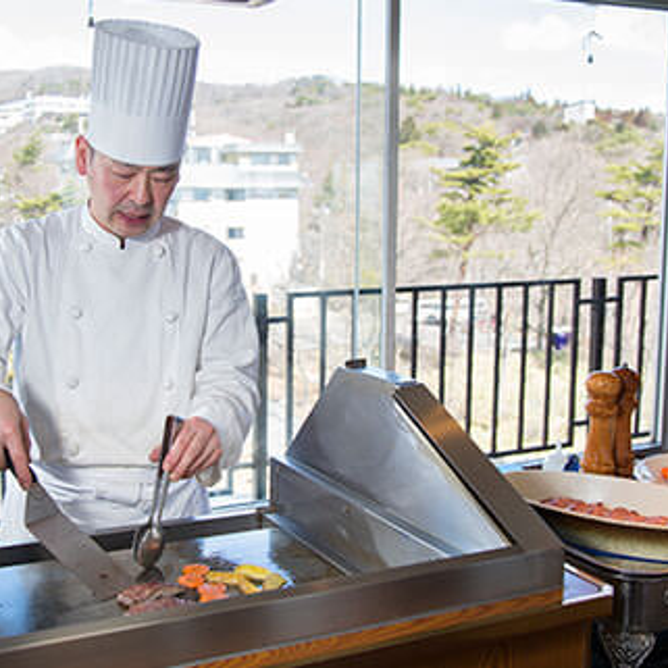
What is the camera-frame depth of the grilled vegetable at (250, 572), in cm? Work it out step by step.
Opposite edges: (235, 567), (268, 577)
Physical size parallel to the image plane ≈ 4.4 cm
Apparent size = √((268 - 235)² + (577 - 567)²) = 34 px
Focal length ≈ 930 px
Distance = focal length · physical size / apparent size = 930 · 4.4 / 34 = 120.4 cm
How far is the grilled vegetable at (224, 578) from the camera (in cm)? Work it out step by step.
Opposite edges: (206, 577), (238, 577)
Physical size parallel to the image plane ≈ 3.9 cm
Apparent size = 238 - 206 = 32 px
Distance = focal length · physical size / apparent size = 930 · 3.9 / 32 = 113.3 cm
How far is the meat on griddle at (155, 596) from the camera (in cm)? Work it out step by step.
Opposite edges: (115, 602), (189, 590)
Physical size parallel to the image plane ≈ 8.6 cm
Apparent size = √((189 - 115)² + (602 - 590)²) = 75 px
Distance = focal length · physical size / apparent size = 930 · 8.6 / 75 = 106.6 cm
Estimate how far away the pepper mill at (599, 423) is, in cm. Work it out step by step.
Opposite edges: (604, 371), (599, 474)
Physical size parallel to the image plane ≈ 19.9 cm
Apparent size = √((604 - 599)² + (474 - 371)²) = 103 px
Distance = focal length · physical size / apparent size = 930 · 19.9 / 103 = 179.7 cm
